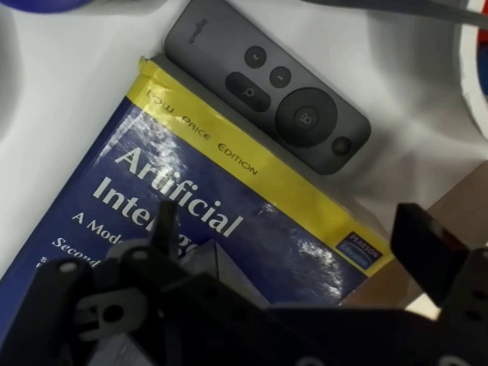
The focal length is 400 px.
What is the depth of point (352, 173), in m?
0.27
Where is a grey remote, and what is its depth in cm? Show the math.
Pixel: (219, 48)
Opposite edges: (180, 16), (354, 153)
Size in the image = √((354 − 180)² + (153 − 16)²) = 221 px
True size ≈ 13.8 cm
Depth = focal length × true size ÷ size in the image = 400 × 13.8 ÷ 221 = 25.0 cm
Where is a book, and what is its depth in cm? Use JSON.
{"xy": [171, 152], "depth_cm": 22.4}
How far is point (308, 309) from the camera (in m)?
0.10
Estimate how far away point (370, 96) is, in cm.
25.0
